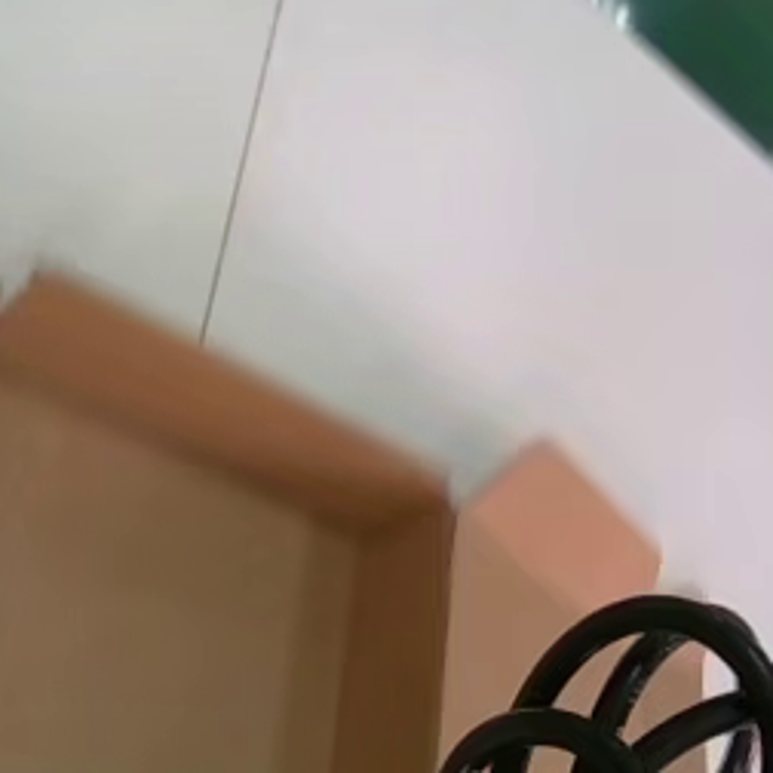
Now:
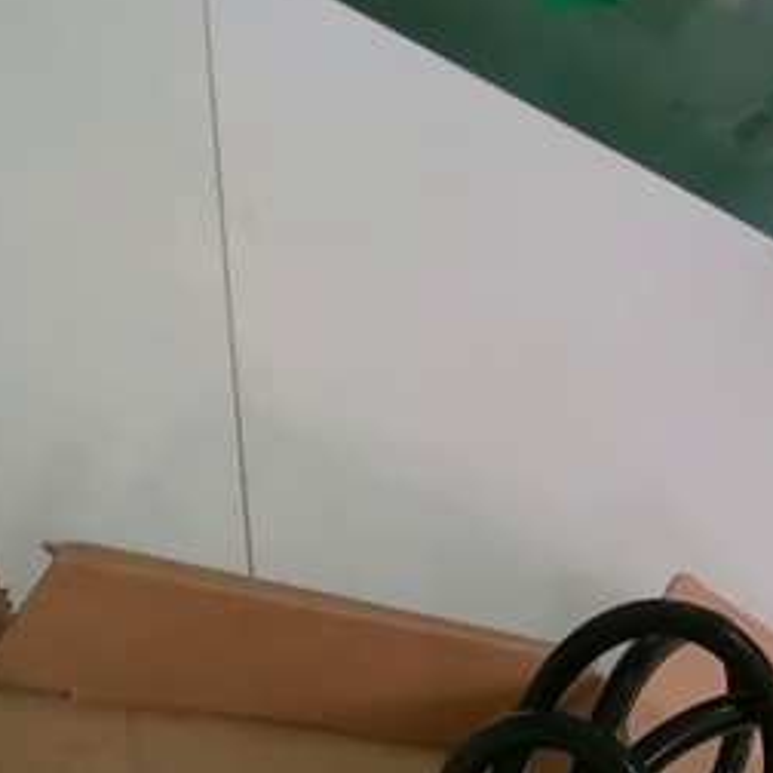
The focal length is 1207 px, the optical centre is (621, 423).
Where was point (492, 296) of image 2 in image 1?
[494, 168]
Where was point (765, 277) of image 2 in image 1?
[772, 218]
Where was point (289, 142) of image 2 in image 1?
out of view
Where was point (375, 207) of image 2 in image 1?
[414, 64]
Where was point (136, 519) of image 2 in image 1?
[121, 269]
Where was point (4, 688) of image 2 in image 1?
out of view
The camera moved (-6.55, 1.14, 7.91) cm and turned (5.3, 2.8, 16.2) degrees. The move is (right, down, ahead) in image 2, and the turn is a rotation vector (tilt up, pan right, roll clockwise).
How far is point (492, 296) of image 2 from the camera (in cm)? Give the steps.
Match in image 1: (494, 168)
Lens distortion: small
With the camera's turn undone = (494, 168) rotated by (-5.3, -2.8, -16.2) degrees = (387, 333)
Shift in x = 387 − 492 = -105 px
Pixels from centre = 387 − 621 = -234 px
Depth = (focal length × move right − pixels from centre × move ahead) ÷ shift = (1207 × (-6.55) − (-234) × 7.91) ÷ (-105) = (-7905.85 − (-1850.94)) ÷ (-105) = -6054.91 ÷ (-105) = 57.7 cm
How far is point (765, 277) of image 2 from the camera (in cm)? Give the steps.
Match in image 1: (772, 218)
Lens distortion: small
With the camera's turn undone = (772, 218) rotated by (-5.3, -2.8, -16.2) degrees = (665, 305)
Shift in x = 665 − 765 = -100 px
Pixels from centre = 665 − 621 = 44 px
Depth = (focal length × move right − pixels from centre × move ahead) ÷ shift = (1207 × (-6.55) − 44 × 7.91) ÷ (-100) = (-7905.85 − 348.04) ÷ (-100) = -8253.89 ÷ (-100) = 82.5 cm
